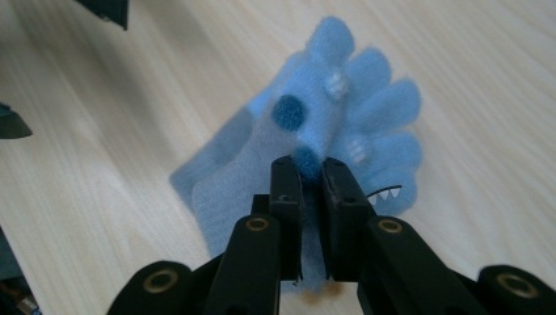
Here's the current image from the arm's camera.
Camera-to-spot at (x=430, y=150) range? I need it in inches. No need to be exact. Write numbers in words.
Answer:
seven inches
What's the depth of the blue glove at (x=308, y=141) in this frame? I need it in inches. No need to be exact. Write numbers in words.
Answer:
three inches
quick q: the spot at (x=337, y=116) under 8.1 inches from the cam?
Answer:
yes
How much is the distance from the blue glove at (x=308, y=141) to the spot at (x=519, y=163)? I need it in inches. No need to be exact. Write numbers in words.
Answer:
seven inches
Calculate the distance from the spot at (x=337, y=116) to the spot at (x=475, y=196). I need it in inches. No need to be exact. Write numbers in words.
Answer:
five inches
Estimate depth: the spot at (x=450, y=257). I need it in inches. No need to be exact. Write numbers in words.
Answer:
seven inches
